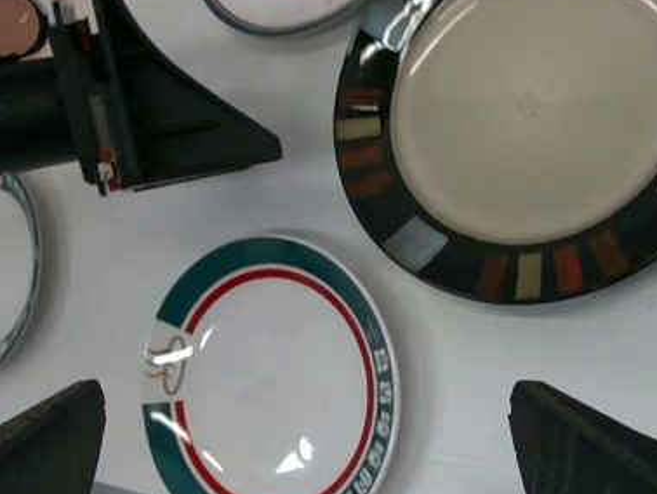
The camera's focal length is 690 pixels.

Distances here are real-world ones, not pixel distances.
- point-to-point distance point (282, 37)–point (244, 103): 5.5 cm.
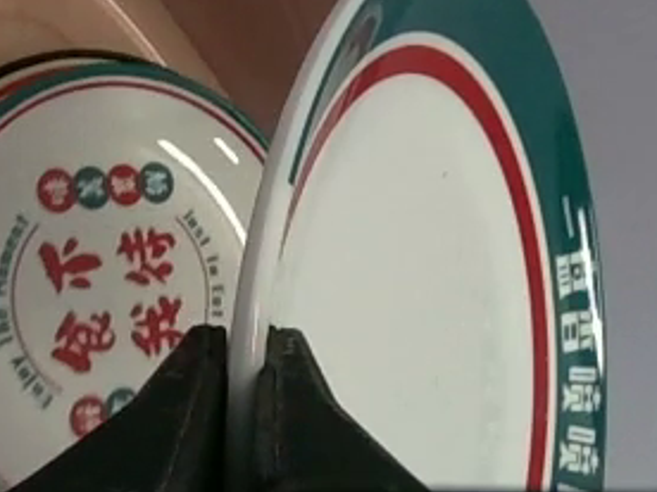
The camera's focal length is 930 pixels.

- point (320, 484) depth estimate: 8.4 cm.
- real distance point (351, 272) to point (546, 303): 9.5 cm.
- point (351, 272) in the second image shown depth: 19.3 cm.
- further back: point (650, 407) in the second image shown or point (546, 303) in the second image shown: Point (650, 407) in the second image shown.
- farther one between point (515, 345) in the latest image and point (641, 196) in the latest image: Point (641, 196) in the latest image.
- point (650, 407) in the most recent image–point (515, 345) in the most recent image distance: 29.8 cm.
